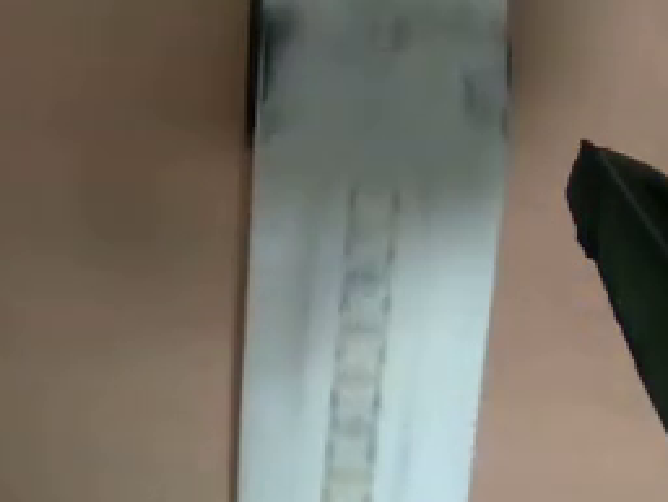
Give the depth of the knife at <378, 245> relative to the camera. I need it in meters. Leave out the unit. 0.156
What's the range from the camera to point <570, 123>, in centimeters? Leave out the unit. 17.1
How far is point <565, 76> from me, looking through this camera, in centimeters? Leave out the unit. 16.9
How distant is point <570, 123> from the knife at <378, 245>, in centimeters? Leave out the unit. 4.6
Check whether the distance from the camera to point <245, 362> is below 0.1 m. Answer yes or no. No.
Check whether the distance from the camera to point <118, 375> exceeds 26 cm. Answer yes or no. No.
